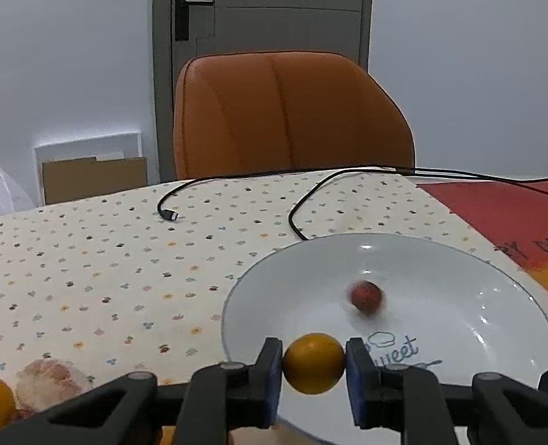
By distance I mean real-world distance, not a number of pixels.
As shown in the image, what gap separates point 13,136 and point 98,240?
56.78 inches

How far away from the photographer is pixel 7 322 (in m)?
0.287

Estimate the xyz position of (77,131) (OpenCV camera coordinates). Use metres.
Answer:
(-0.798, -0.371, 1.550)

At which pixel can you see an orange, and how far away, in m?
(314, 363), 0.133 m

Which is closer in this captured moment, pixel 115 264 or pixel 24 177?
pixel 115 264

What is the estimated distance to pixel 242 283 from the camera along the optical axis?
27.1cm

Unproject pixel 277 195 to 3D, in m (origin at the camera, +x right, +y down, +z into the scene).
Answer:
(0.003, -0.032, 0.501)

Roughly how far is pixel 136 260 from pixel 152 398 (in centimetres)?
29.9

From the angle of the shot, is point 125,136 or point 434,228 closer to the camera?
point 434,228

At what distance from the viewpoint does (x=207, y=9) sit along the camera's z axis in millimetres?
1478

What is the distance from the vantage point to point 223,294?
32.4cm

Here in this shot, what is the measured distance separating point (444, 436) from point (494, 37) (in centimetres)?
119.3

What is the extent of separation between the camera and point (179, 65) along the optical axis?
5.077ft

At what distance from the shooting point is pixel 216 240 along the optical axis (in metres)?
0.404

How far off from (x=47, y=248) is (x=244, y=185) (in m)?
0.247

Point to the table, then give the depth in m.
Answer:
(37,266), 0.362 m

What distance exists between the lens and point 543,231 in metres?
0.430

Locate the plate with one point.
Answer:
(520, 317)

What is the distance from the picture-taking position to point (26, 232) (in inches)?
16.70
